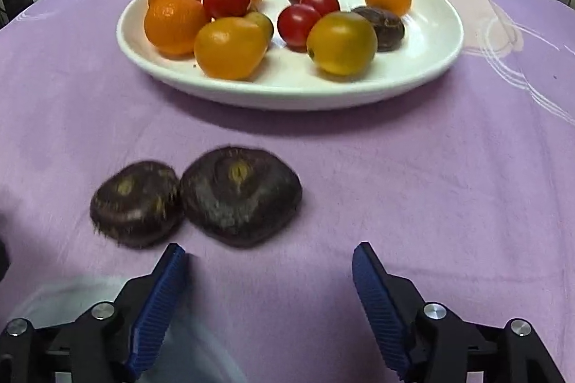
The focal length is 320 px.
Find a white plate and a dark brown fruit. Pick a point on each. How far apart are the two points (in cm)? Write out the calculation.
White plate: at (398, 67), depth ≈ 18.3 cm
Dark brown fruit: at (241, 194), depth ≈ 11.5 cm
Gap across the image ≈ 11.8 cm
Depth gap = 18.3 - 11.5 = 6.8 cm
Straight-line distance = √(gap across the image² + depth gap²) = √(11.8² + 6.8²) = 13.6 cm
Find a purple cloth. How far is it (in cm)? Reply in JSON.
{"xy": [518, 185], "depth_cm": 13.3}
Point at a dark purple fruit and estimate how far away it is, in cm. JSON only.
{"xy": [390, 30], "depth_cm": 18.5}
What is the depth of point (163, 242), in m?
0.128
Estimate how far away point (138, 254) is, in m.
0.125
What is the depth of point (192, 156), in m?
0.156
